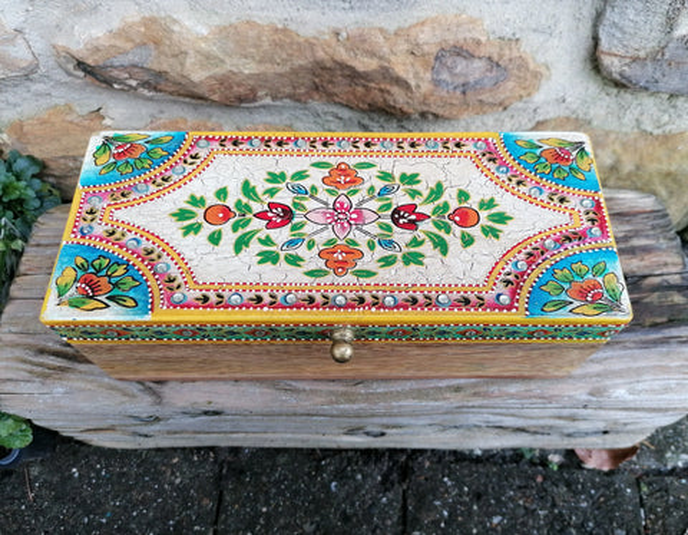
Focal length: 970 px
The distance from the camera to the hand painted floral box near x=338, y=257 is 49.8 cm.
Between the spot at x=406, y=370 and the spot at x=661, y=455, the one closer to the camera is the spot at x=406, y=370.
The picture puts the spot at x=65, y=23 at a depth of 52.2 cm.
